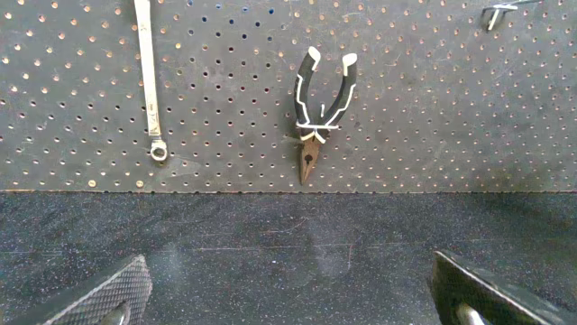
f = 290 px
[request] How far am I from the wrench, measured at the fingertips?
1: 27.8 centimeters 2: 12.5 centimeters 3: 8.4 centimeters 4: 18.7 centimeters
[reply] 1
[request] you're the gripper. is the pliers seen at (x=313, y=131) less than 17 centimeters from your fingertips?
1: Yes 2: No
[reply] 2
[request] If the gripper moves 20 centimeters in the direction it points, is it still short of the pegboard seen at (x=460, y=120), or not?
1: Yes 2: No
[reply] 1
[request] How far left/right must the TCP travel to sit in line with the pegboard?
1: 20.8 centimeters to the left 2: 20.8 centimeters to the right
[reply] 2
